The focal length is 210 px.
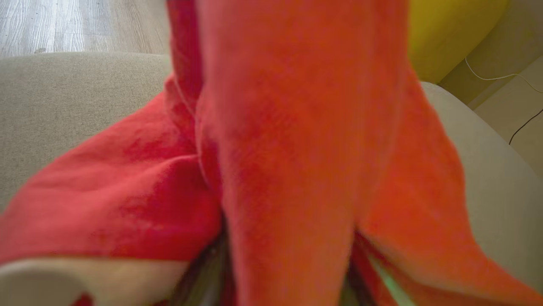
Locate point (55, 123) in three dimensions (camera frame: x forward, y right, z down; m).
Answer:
(0.162, -0.172, -0.024)

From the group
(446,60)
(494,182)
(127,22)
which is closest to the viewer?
(494,182)

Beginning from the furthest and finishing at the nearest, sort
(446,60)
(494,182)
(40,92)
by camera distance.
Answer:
(446,60) → (494,182) → (40,92)

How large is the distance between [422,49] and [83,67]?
2.936 feet

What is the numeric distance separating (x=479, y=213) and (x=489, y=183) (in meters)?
0.109

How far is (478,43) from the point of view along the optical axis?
706 mm

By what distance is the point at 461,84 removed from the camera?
2.711 feet

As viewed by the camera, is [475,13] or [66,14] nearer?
[475,13]

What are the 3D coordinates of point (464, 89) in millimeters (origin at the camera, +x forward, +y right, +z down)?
(826, 782, -260)

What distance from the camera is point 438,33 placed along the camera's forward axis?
0.650 meters

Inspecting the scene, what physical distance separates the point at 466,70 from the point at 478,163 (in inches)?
27.58

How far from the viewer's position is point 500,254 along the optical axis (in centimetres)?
23.2

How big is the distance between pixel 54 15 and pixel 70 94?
104.8 centimetres

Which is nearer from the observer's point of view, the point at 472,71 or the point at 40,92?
the point at 40,92

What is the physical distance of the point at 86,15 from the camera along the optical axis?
2.792 ft

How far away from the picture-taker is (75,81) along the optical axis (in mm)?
194

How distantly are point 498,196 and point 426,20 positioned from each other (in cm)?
62.7

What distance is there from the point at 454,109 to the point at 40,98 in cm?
74.0

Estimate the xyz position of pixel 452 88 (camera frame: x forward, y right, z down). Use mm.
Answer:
(855, 754, -270)

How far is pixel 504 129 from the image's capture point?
0.863m

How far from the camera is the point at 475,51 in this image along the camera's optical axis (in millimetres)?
761

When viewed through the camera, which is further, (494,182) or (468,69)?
(468,69)

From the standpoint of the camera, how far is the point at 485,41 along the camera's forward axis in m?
0.731
